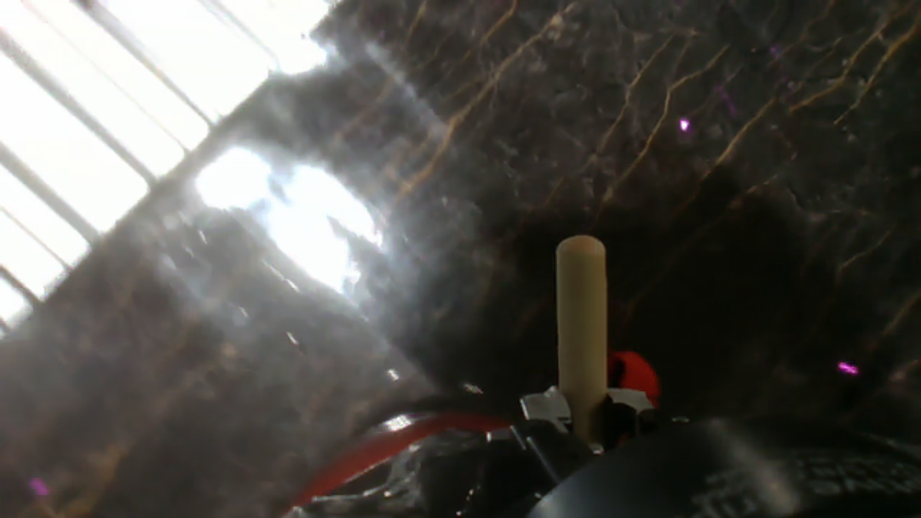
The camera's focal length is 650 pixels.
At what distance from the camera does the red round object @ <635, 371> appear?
36.2 cm
